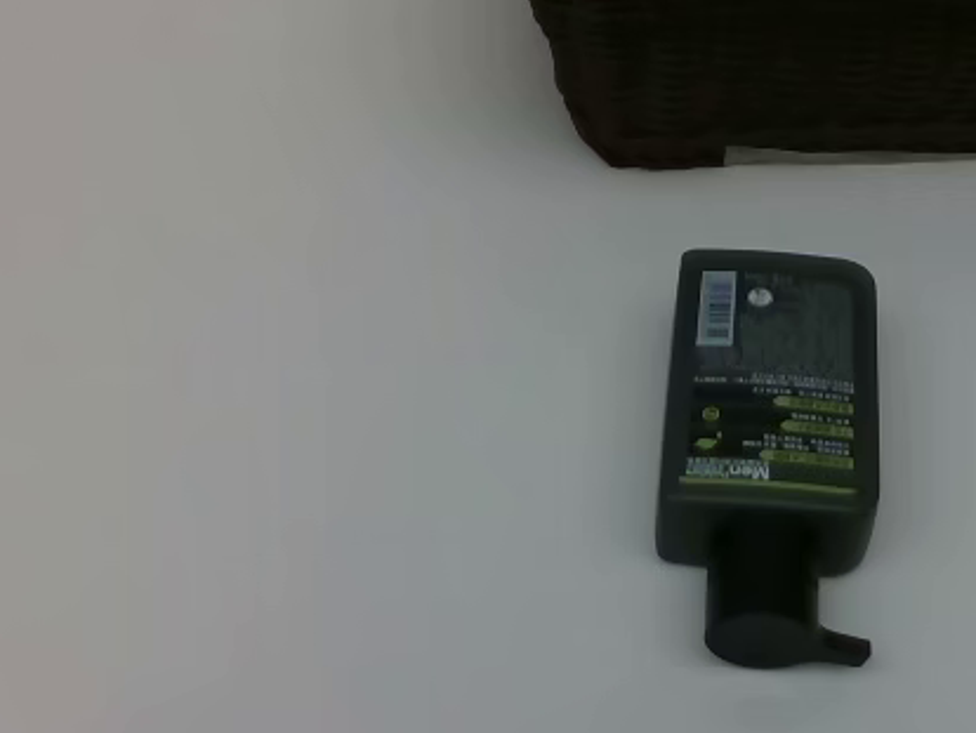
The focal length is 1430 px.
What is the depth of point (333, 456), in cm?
44.4
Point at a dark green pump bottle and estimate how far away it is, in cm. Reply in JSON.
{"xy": [769, 413], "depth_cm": 41.9}
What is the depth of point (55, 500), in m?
0.429
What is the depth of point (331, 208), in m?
0.504
